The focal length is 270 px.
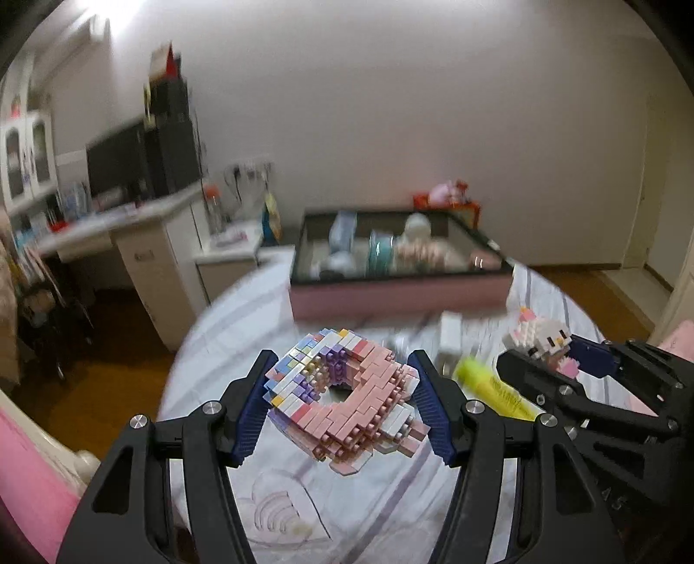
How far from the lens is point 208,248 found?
1.153 m

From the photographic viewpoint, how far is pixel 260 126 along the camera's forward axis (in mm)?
1125

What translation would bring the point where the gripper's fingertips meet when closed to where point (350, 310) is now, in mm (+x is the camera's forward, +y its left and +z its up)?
(171, -11, 7)

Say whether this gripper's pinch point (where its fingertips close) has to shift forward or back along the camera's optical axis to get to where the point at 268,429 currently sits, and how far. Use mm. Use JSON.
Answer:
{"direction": "forward", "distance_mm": 58}

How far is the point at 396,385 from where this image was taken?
86mm

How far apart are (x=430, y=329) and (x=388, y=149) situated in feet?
4.005

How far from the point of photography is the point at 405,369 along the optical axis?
9.5cm

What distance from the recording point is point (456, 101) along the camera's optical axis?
108.3 cm

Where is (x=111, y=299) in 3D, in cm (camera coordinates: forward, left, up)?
(157.6, 185.6, -11.2)

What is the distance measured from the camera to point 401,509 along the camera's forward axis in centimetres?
13.0

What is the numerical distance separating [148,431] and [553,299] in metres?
0.458

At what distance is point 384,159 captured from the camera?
126.4cm

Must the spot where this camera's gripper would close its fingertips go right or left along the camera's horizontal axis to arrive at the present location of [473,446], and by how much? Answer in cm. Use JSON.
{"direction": "right", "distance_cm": 3.6}

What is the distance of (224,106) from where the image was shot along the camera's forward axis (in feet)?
3.404

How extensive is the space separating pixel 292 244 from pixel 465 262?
3.054 ft

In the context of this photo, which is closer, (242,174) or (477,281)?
(477,281)

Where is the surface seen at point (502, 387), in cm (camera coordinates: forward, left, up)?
(19.6, -14.5, -9.1)

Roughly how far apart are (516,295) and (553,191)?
1.758 metres

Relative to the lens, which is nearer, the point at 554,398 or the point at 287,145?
the point at 554,398

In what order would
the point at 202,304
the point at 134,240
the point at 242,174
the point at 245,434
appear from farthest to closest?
the point at 242,174
the point at 202,304
the point at 134,240
the point at 245,434

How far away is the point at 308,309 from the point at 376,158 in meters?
1.198

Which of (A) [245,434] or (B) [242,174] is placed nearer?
(A) [245,434]

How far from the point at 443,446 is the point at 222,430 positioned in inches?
2.66

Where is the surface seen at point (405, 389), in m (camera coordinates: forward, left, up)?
(0.090, -0.024, -0.038)

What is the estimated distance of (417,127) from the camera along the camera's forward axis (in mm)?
1171

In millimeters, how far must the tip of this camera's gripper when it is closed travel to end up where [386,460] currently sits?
106

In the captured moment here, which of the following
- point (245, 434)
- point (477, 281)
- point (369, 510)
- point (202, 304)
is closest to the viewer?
point (245, 434)
